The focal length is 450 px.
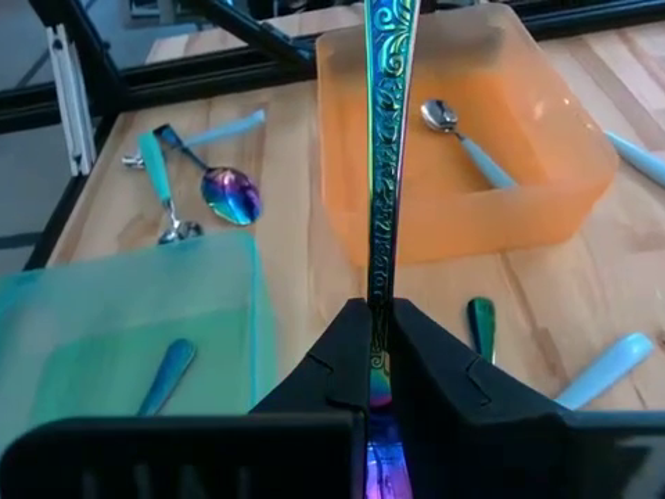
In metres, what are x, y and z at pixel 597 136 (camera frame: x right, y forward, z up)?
(0.172, 0.286, 0.073)

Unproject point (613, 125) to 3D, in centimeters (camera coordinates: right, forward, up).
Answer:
(24.6, 38.5, 10.8)

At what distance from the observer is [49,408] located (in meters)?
0.303

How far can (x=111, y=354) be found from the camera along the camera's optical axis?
0.323 metres

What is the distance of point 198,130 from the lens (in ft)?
1.607

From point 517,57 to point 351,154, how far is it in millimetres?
176

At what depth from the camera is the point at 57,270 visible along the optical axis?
0.978ft

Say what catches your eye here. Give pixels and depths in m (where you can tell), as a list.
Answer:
- orange bin (542,139): 0.380 m
- iridescent purple spoon (384,139)

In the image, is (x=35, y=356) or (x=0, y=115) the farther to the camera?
(x=0, y=115)

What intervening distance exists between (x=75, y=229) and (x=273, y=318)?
0.735ft

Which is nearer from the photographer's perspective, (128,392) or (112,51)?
(128,392)

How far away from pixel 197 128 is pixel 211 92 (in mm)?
60

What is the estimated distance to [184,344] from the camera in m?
0.313

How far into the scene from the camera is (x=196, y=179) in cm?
43.5

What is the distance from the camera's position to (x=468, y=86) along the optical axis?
0.456 metres

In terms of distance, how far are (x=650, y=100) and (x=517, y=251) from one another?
22.2 centimetres

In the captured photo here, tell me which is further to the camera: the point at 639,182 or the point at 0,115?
the point at 0,115

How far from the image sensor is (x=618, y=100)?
0.405m
